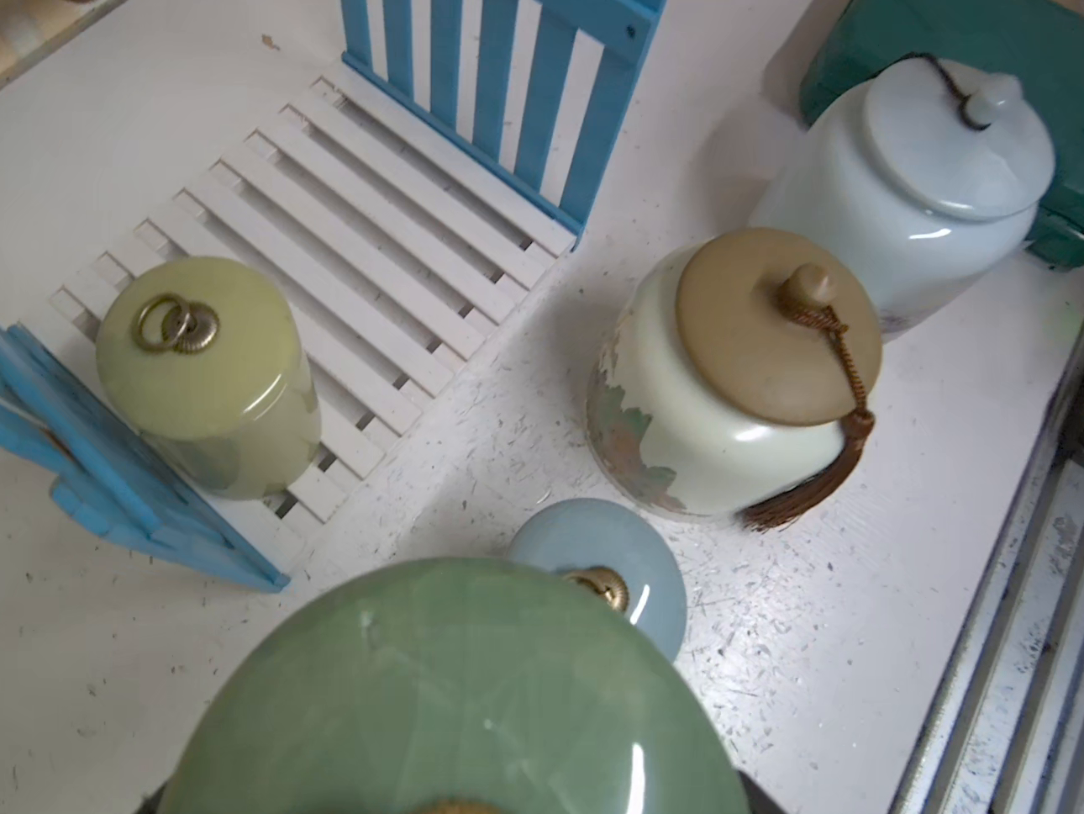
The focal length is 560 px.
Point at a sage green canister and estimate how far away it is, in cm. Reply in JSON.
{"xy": [440, 721], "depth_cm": 6.6}
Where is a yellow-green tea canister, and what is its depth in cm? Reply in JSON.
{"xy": [206, 371], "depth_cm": 22.0}
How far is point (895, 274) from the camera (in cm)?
29.9
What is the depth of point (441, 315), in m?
0.343
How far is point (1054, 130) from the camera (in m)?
0.378
